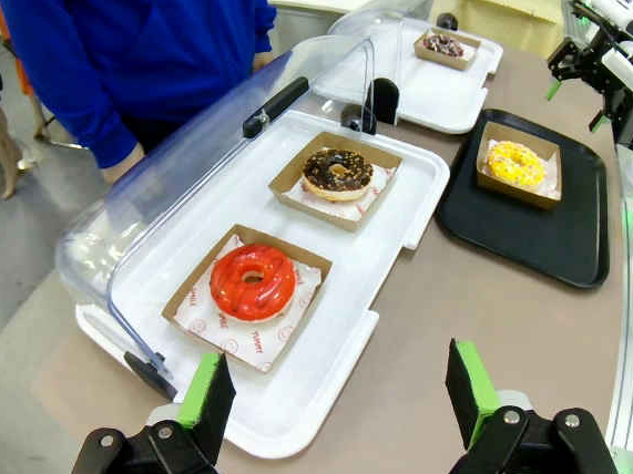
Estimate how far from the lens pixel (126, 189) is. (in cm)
Depth: 30.1 cm.
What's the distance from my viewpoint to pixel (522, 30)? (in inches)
Pixel (522, 30) sits about 56.2 in away.
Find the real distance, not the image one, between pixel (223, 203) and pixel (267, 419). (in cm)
approx 29.7 cm
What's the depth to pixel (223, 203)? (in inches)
The camera is 21.1 in from pixel (223, 203).
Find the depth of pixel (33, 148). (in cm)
It's roughly 230.5 cm from the lens.
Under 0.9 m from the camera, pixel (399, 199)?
Yes
